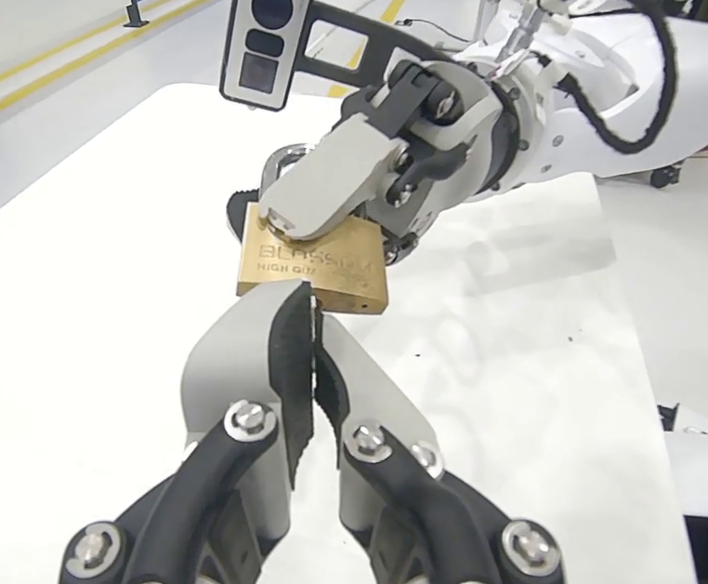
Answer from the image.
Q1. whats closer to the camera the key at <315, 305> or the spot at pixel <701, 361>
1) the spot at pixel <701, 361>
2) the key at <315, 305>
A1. 2

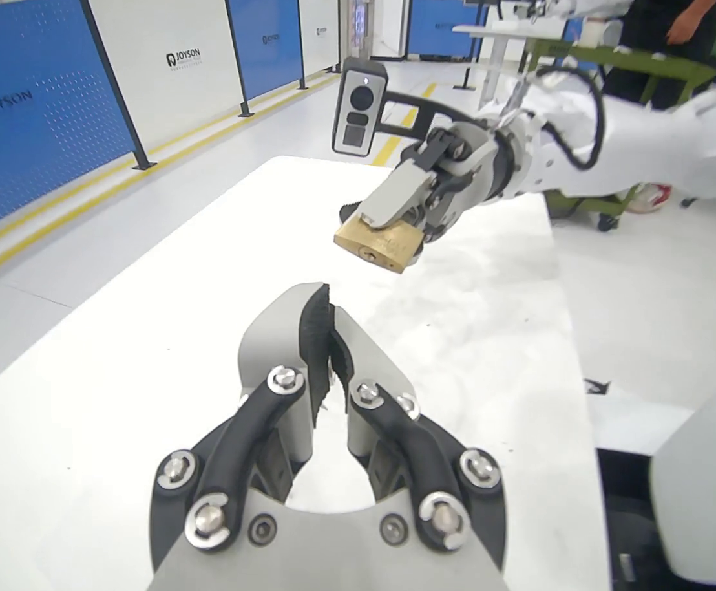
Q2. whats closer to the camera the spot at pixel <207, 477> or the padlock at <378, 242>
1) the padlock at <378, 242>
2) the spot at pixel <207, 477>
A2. 2

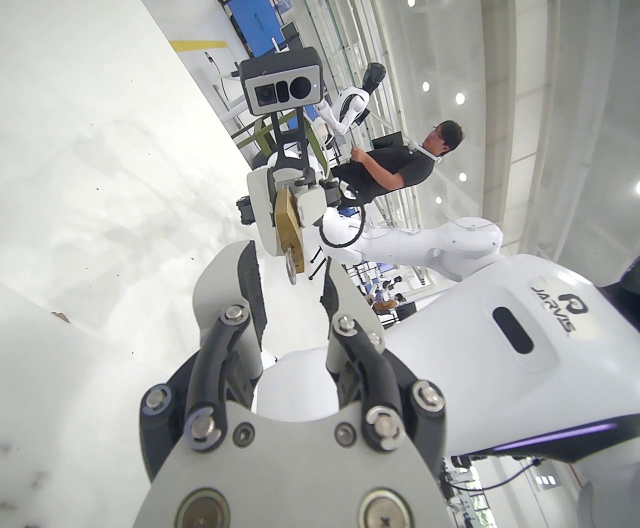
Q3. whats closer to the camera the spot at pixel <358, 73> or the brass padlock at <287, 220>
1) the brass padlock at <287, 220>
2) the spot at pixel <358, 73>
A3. 1

